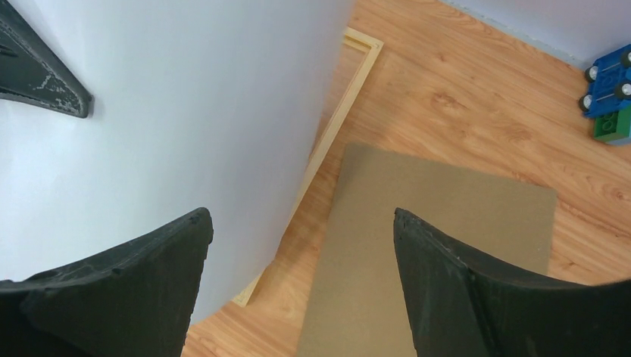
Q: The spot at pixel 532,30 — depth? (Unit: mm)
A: 504 mm
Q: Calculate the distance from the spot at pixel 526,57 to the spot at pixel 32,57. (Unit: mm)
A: 594 mm
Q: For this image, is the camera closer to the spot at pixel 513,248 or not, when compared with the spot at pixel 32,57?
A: No
